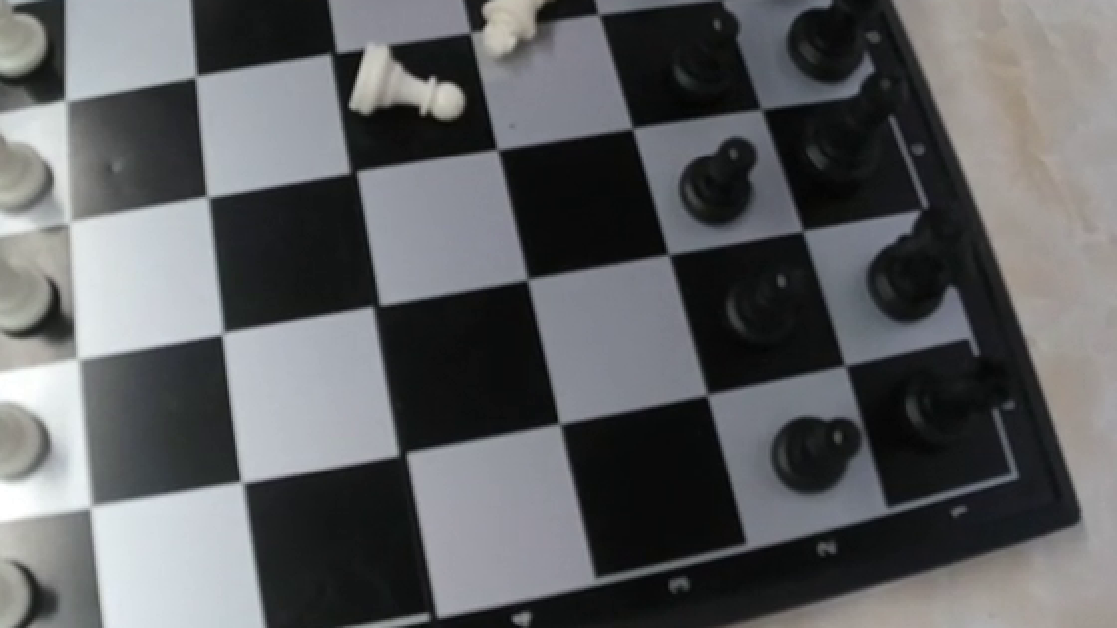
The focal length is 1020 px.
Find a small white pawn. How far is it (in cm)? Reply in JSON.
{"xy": [381, 86], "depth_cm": 21.7}
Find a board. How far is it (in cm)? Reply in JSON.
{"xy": [403, 411], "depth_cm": 20.3}
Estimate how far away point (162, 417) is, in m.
0.201
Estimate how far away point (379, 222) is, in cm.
21.8
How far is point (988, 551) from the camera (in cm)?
19.7
